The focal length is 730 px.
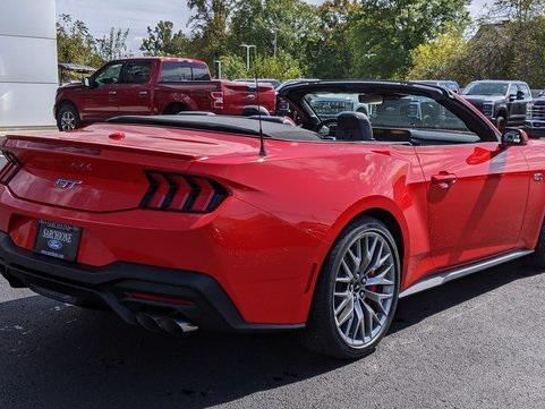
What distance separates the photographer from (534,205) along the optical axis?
5.42 meters

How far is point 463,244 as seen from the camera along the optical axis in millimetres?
4683

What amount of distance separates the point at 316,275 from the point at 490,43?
1592 inches

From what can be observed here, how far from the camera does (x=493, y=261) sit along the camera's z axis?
5050 mm

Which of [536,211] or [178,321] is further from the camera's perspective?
[536,211]

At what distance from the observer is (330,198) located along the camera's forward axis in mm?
3550

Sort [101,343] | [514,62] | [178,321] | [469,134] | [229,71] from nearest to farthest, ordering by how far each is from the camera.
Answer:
1. [178,321]
2. [101,343]
3. [469,134]
4. [514,62]
5. [229,71]

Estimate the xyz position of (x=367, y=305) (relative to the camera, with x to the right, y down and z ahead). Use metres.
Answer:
(0.51, 0.54, 3.94)

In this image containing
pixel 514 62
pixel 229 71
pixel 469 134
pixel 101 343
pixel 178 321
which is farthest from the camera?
pixel 229 71

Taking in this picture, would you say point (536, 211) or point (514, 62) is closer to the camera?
point (536, 211)

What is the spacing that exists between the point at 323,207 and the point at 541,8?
42.0m

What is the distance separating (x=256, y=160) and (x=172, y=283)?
2.22 feet

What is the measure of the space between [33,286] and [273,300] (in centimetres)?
122

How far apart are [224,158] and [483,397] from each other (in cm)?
165

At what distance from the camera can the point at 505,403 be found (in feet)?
11.1

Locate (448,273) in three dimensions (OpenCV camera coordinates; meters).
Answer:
(1.10, 0.43, 4.59)

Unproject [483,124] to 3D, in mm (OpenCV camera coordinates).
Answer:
(1461, -558, 5074)

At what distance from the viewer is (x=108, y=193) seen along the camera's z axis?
3.40 metres

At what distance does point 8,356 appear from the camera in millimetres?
3840

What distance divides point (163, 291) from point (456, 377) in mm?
1557

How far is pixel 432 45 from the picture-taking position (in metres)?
50.1

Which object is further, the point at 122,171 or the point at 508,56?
the point at 508,56

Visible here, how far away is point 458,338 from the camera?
4255 mm
